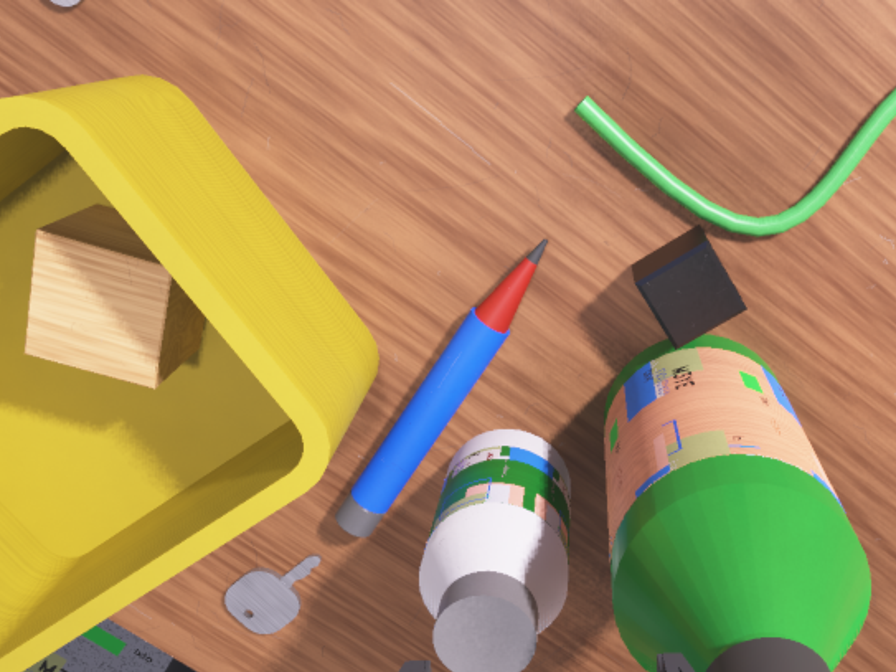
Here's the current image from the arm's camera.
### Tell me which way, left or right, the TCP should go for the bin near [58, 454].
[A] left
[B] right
A

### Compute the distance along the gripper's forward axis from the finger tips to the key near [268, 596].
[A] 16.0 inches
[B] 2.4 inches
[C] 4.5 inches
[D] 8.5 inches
D

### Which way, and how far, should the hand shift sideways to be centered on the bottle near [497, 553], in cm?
left: 1.3 centimeters

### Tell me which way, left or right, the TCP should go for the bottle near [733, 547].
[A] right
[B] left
A

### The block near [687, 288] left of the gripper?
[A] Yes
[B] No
B

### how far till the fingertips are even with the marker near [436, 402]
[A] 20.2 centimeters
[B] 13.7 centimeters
A

